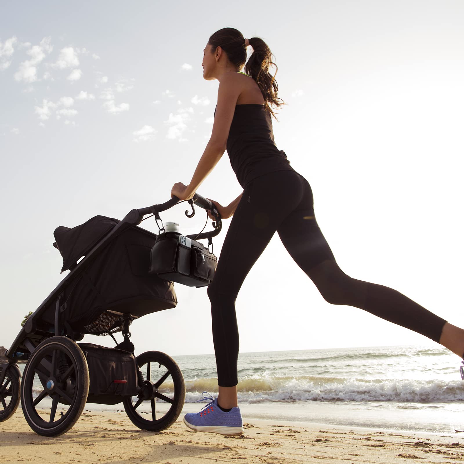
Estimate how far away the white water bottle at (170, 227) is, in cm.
233.6
